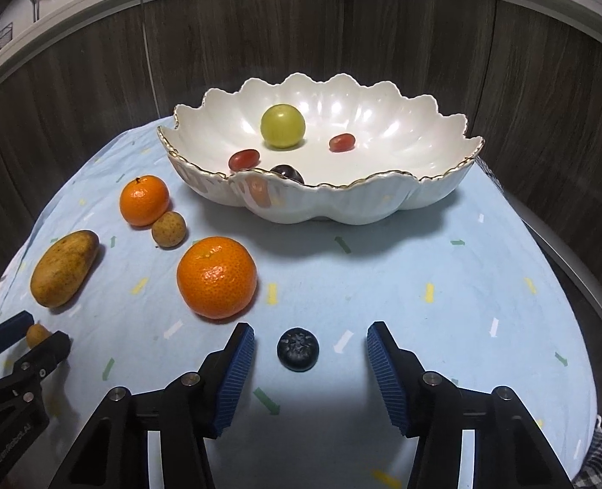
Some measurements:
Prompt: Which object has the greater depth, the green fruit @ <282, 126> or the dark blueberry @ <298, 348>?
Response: the green fruit

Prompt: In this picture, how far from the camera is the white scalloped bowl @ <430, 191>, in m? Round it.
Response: about 0.14 meters

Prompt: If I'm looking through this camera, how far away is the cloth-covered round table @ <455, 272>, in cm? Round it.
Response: about 16 centimeters

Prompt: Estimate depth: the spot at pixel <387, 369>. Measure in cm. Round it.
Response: about 8 centimeters

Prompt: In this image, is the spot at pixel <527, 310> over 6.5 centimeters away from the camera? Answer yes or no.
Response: yes

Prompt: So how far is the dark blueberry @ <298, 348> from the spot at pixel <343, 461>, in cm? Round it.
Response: about 6 centimeters

